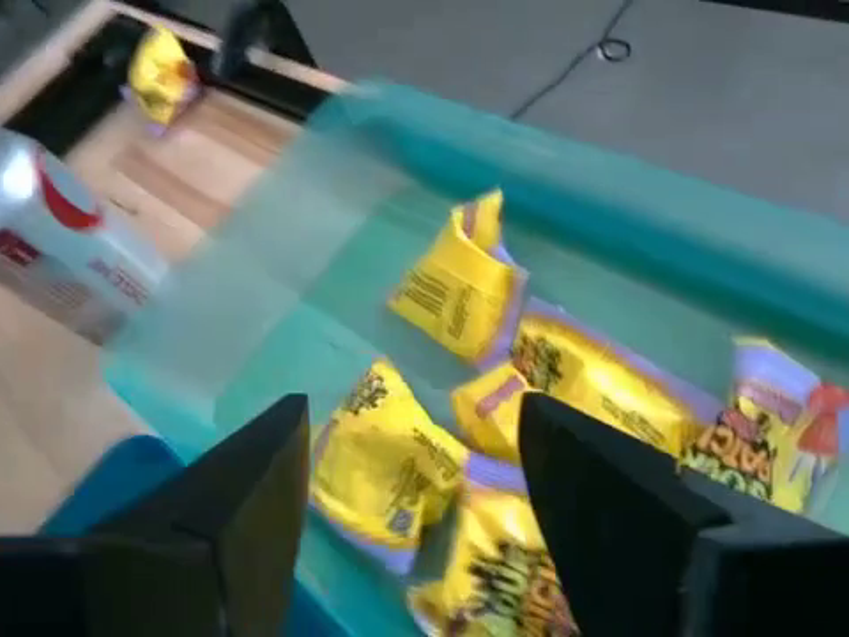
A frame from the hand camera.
L/R offset to the bright yellow candy packet at [386, 475] from the tips? 0.003 metres to the left
Do we move right or left to line up with the teal bin at [678, 262]? right
After a 0.066 metres push forward along its pointing axis, is the end effector still shy of the bright yellow candy packet at [386, 475]? True or false? true
How far is the teal bin at [678, 262] in front of your fingers, counting only the direction they point? around 0.133 metres
